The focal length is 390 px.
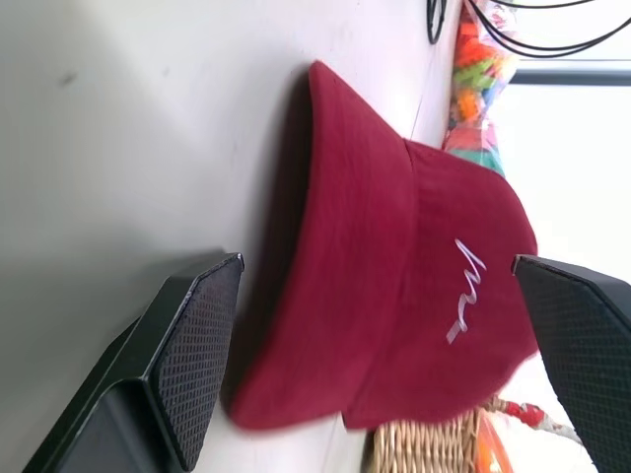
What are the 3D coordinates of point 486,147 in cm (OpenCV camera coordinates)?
(24.7, -12.4, 54.1)

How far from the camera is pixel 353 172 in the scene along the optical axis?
0.12 meters

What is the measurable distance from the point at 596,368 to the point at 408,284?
11.0 centimetres

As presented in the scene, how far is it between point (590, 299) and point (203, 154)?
8.7 centimetres

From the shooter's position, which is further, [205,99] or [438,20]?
[438,20]

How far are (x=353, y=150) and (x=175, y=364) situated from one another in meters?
0.08

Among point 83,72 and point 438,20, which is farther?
point 438,20

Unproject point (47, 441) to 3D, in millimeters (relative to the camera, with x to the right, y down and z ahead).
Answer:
(-35, 27, 51)

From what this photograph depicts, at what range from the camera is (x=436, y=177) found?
19.4 cm

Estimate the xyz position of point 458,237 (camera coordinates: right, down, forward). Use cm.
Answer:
(7.0, 0.1, 18.2)

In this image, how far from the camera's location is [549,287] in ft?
0.28

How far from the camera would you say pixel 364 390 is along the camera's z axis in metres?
0.19

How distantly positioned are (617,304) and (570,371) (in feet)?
0.06

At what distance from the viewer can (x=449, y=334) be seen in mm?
186

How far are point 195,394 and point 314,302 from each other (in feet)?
0.16

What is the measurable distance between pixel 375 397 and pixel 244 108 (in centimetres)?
16.0

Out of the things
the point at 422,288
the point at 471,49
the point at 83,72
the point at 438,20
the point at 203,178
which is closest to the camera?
the point at 83,72

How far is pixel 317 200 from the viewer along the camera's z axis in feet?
0.35

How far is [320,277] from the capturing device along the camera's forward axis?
0.369 feet

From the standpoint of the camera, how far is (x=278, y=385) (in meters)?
0.11

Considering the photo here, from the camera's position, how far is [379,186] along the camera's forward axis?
131 mm

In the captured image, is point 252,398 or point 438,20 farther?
point 438,20

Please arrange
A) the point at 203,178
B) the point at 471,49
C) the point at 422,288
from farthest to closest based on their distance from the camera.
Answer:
the point at 471,49, the point at 422,288, the point at 203,178
